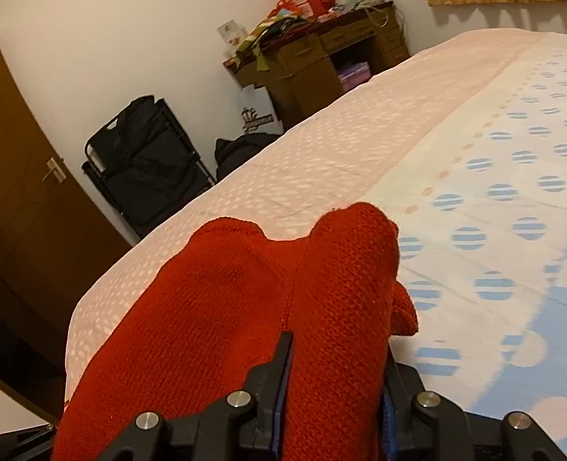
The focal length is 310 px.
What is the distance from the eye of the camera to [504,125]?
0.31 m

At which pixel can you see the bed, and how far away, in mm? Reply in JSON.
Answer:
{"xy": [552, 226], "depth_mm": 184}

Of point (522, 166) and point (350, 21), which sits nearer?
point (522, 166)

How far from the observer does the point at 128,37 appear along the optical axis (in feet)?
4.70

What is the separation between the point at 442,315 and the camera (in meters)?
0.19

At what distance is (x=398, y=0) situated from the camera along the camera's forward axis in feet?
5.52

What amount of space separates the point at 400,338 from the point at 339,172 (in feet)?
0.81

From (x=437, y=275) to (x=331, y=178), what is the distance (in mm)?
206

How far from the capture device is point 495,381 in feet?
0.44

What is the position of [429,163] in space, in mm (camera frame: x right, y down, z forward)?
(165, -81, 323)

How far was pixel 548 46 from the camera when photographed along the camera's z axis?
483 mm

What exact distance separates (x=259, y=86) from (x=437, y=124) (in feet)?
5.14

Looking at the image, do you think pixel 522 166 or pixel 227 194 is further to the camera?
pixel 227 194

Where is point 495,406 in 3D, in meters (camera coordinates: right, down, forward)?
(0.117, 0.099, 0.122)

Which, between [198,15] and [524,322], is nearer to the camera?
[524,322]

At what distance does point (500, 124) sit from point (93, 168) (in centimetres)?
180.3

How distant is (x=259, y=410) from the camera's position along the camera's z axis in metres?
0.07

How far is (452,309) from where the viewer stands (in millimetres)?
186
